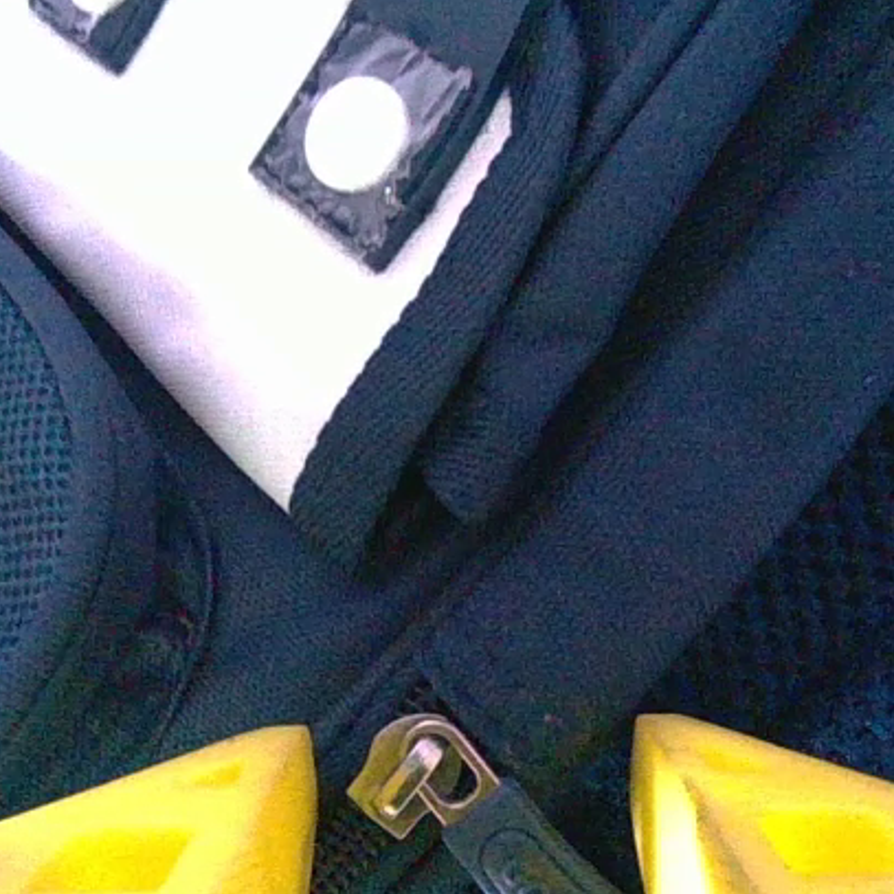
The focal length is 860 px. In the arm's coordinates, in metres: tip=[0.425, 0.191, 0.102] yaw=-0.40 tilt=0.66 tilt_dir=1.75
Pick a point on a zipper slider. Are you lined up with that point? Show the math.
Zipper slider: at (545, 890)
Spot straight below the gripper: (475, 758)
Error right in the image: about 0.007 m
Error up in the image: about -0.014 m
Image right, in the arm's axes = (cos(yaw), sin(yaw)) = (cos(-0.40), sin(-0.40)) = (0.921, -0.389)
Image up, in the arm's axes = (-sin(yaw), cos(yaw)) = (0.389, 0.921)
Move = error right * image right + error up * image up = 0.007 * (0.921, -0.389) + (-0.014) * (0.389, 0.921) = (0.001, -0.016) m
Target = tip + move = (0.425, 0.191) + (0.001, -0.016) = (0.426, 0.175) m
Length of the move = sqrt(0.001^2 + (-0.016)^2) = 0.016 m
Lined up (within 0.02 m)? 0.016 < 0.02, so yes
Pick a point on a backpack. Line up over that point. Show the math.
Backpack: at (706, 385)
Spot straight below the gripper: (475, 758)
Error right in the image: about 0.027 m
Error up in the image: about 0.040 m
Image right, in the arm's axes = (cos(yaw), sin(yaw)) = (cos(-0.40), sin(-0.40)) = (0.921, -0.389)
Image up, in the arm's axes = (-sin(yaw), cos(yaw)) = (0.389, 0.921)
Move = error right * image right + error up * image up = 0.027 * (0.921, -0.389) + 0.040 * (0.389, 0.921) = (0.040, 0.026) m
Target = tip + move = (0.425, 0.191) + (0.040, 0.026) = (0.465, 0.217) m
Length of the move = sqrt(0.040^2 + 0.026^2) = 0.048 m
Lined up before moving (within 0.02 m)? 0.048 >= 0.02, so no
